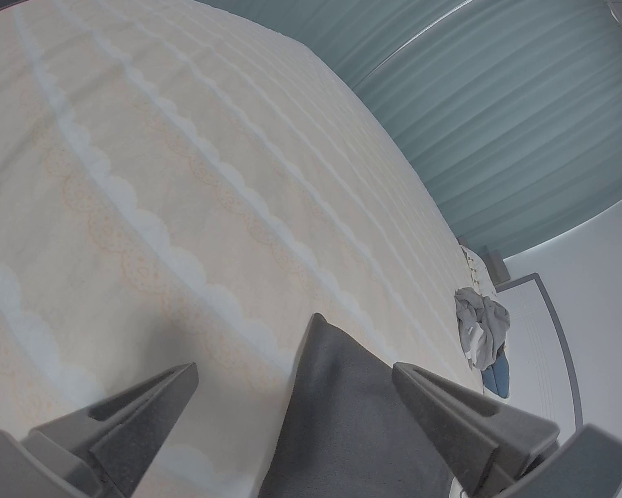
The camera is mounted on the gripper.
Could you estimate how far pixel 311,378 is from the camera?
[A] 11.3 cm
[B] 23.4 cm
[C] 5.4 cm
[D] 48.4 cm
A

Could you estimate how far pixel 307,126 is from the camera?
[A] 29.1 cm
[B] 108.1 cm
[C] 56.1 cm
A

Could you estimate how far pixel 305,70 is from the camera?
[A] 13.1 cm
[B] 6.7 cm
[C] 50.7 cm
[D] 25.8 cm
C

